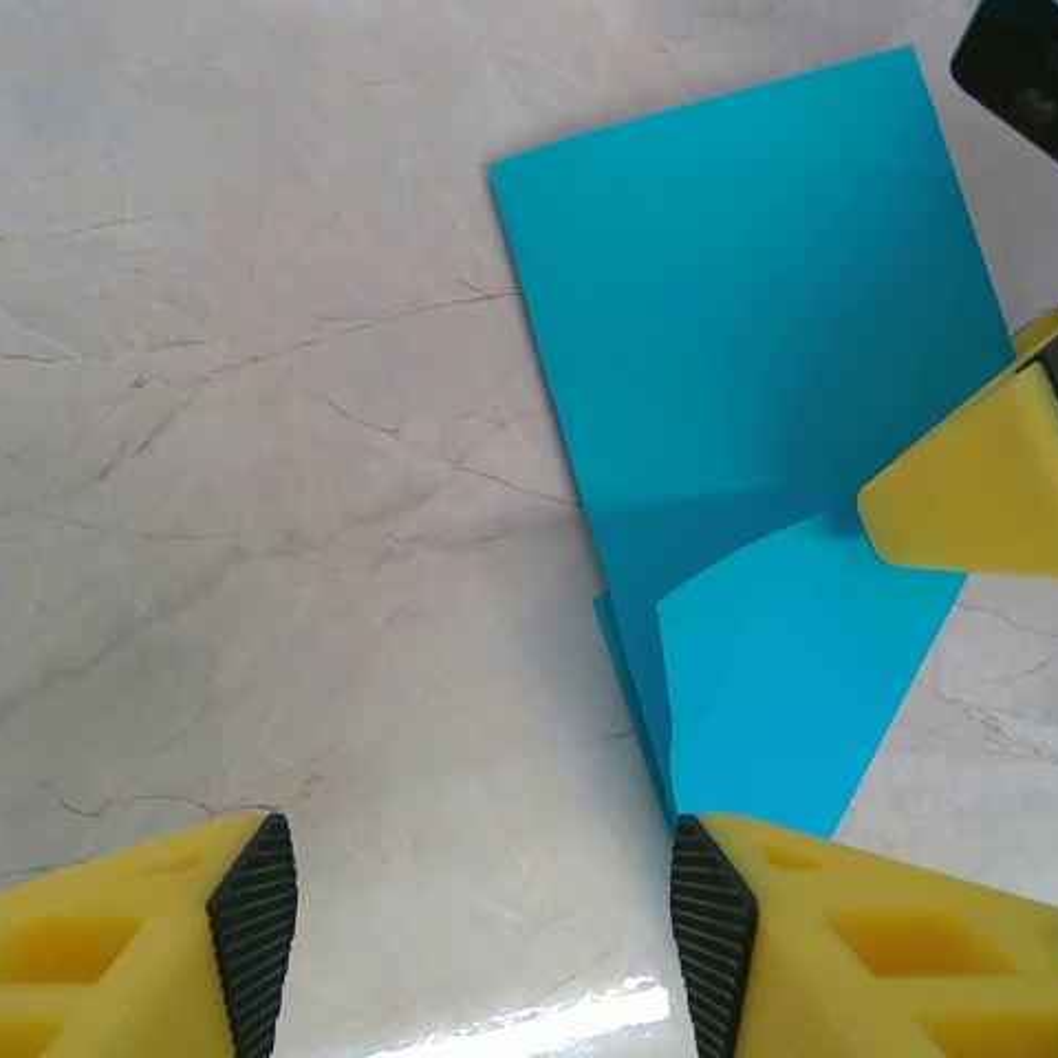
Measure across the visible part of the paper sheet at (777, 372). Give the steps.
Physical span ≈ 16.0 cm
Endpoints: (710, 102), (872, 754)
Apparent span = √((872 − 710)² + (754 − 102)²) = 672 px
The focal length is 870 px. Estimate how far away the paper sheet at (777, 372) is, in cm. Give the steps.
Distance = focal length × physical span / apparent span = 870 × 16.0 / 672 = 20.7 cm
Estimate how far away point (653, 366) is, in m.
0.197
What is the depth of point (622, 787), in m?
0.181
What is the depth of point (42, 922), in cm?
7.0
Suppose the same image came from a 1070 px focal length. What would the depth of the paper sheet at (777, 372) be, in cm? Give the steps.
Distance = focal length × physical span / apparent span = 1070 × 16.0 / 672 = 25.5 cm
